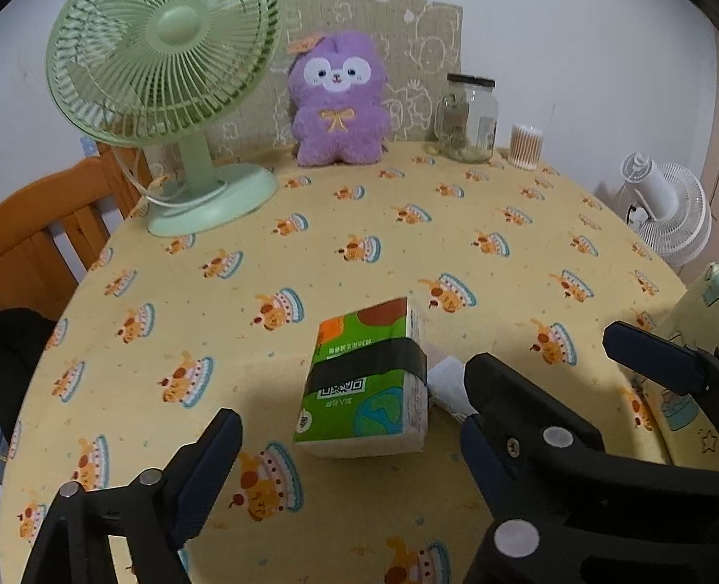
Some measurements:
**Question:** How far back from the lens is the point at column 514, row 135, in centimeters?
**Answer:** 43.9

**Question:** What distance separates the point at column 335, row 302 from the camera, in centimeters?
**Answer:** 21.6

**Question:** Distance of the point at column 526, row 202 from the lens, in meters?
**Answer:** 0.345

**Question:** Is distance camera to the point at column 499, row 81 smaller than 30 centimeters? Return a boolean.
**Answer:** false

